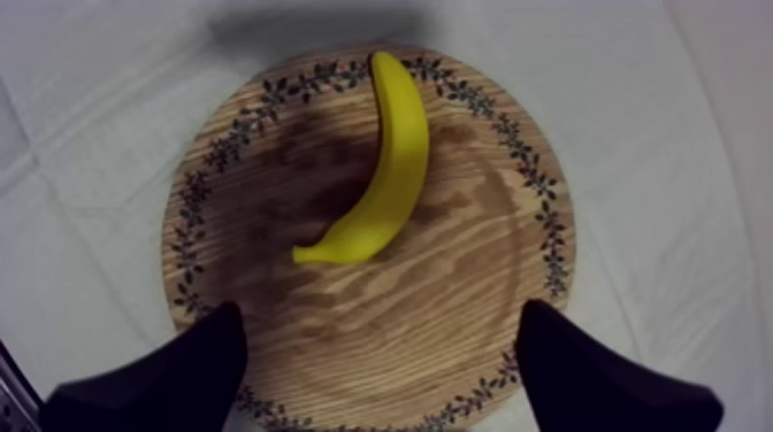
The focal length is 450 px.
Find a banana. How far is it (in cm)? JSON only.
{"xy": [364, 231], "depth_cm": 28.1}
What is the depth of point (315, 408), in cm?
31.0
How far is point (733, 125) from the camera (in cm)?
37.5
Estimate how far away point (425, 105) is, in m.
0.304
